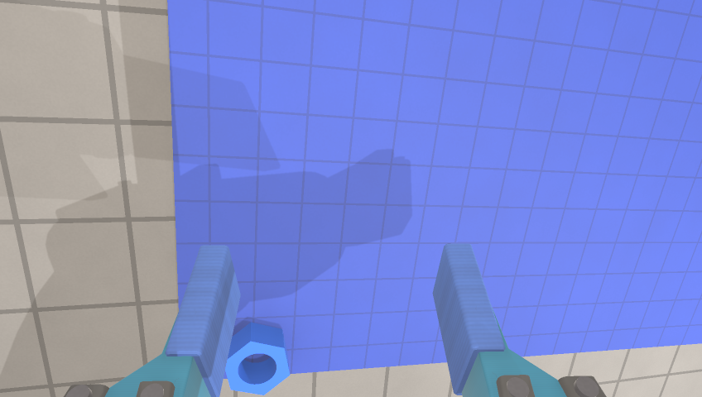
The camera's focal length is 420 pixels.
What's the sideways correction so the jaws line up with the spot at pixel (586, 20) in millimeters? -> right: 104 millimetres
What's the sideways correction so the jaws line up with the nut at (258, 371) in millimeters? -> left: 37 millimetres
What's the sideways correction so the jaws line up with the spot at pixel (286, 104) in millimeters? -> left: 19 millimetres
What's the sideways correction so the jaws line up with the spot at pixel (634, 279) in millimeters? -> right: 161 millimetres
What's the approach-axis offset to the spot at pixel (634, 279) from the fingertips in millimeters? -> 56 millimetres
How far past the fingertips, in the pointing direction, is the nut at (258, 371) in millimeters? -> 9 millimetres
